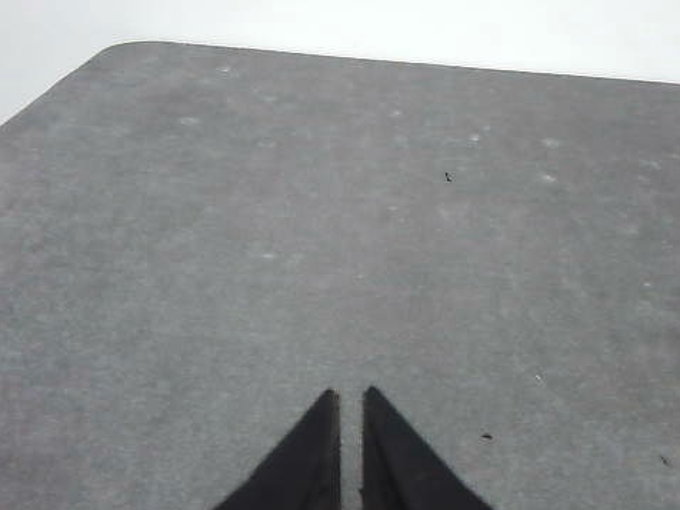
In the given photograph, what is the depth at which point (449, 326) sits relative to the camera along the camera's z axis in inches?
13.17

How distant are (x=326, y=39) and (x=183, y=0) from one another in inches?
6.16

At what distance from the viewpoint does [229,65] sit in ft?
2.23

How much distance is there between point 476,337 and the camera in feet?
1.07

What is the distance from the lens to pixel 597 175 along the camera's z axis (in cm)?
49.9

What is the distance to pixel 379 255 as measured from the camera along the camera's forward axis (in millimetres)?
389

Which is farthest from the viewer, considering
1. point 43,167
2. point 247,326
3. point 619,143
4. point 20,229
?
point 619,143

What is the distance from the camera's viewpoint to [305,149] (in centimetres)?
51.3

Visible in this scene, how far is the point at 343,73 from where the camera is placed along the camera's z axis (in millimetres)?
675

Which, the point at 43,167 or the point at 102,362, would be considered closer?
the point at 102,362

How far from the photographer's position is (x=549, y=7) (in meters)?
0.68

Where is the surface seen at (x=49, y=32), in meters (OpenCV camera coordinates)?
(-0.315, -0.242, 0.713)

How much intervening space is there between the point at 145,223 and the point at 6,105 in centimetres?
45.3

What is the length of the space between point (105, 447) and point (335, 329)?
120 mm

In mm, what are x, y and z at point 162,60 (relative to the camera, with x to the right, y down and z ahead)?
(-184, -202, 678)

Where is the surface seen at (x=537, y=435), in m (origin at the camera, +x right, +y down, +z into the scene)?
(0.084, 0.077, 0.276)

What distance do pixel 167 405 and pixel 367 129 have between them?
0.34 m

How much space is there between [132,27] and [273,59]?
6.20 inches

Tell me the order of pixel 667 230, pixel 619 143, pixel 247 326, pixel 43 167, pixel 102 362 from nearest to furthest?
1. pixel 102 362
2. pixel 247 326
3. pixel 667 230
4. pixel 43 167
5. pixel 619 143

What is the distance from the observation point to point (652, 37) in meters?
0.69

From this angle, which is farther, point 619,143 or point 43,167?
point 619,143

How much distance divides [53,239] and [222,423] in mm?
183

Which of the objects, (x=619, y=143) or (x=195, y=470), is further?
(x=619, y=143)
